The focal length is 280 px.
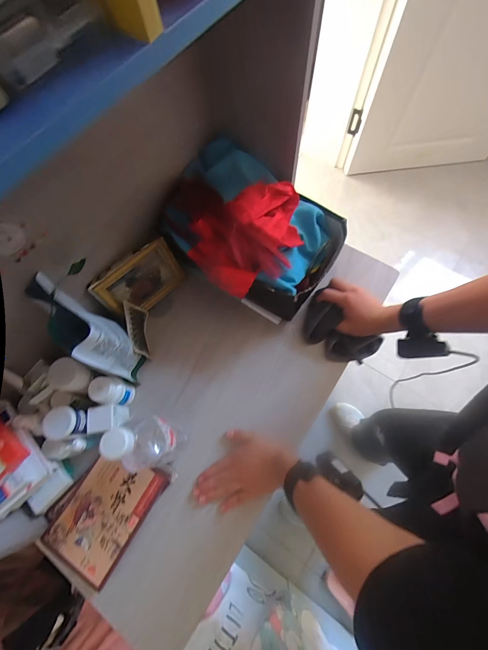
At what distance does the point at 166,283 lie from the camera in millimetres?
591

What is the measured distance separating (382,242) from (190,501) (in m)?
1.620

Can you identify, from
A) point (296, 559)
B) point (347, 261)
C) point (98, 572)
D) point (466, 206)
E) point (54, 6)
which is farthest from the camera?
point (466, 206)

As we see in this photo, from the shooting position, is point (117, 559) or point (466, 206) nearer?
point (117, 559)

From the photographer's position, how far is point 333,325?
1.730 ft

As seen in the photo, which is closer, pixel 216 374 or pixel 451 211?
pixel 216 374

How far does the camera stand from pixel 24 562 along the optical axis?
0.545 m

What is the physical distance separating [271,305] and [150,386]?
0.283m

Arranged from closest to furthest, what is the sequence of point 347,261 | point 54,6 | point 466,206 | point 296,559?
point 54,6 → point 347,261 → point 296,559 → point 466,206

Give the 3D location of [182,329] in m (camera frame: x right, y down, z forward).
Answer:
(-0.131, 0.010, 0.594)

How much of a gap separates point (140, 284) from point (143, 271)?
0.086 ft

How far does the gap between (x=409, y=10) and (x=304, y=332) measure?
4.397 ft

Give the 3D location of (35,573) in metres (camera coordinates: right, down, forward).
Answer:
(-0.407, 0.487, 0.548)

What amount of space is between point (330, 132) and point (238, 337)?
140.9 cm

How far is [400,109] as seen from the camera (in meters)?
1.357

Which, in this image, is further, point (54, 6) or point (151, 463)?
point (151, 463)

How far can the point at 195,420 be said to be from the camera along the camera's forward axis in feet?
1.711

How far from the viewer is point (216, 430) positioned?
0.514 meters

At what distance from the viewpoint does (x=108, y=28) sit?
18.4 centimetres

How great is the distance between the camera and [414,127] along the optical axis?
4.751 feet

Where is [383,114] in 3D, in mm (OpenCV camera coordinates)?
(675, -1018, 1356)

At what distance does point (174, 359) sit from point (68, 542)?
32.9 centimetres

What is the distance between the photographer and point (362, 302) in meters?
0.510
